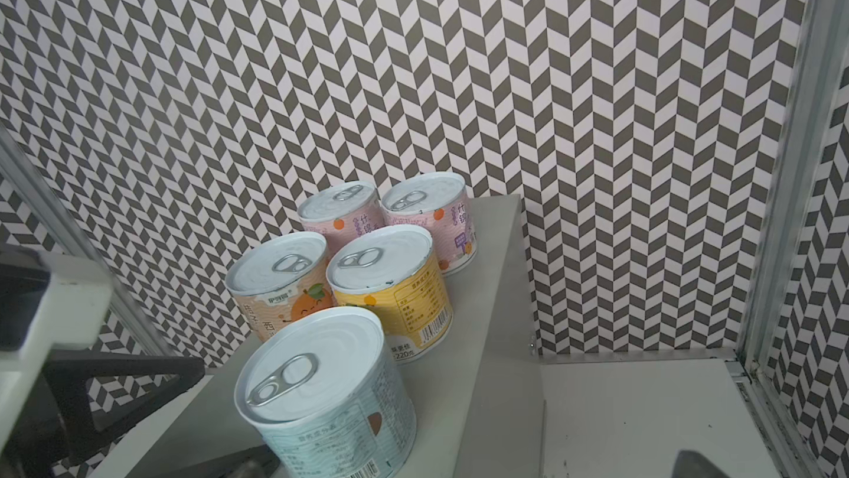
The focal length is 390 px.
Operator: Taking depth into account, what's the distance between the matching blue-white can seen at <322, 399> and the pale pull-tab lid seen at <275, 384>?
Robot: 3.1 centimetres
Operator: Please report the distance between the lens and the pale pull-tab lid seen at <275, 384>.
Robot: 18.9 centimetres
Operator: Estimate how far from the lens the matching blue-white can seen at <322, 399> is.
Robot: 17.4 centimetres
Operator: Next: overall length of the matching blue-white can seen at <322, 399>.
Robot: 9.2 centimetres
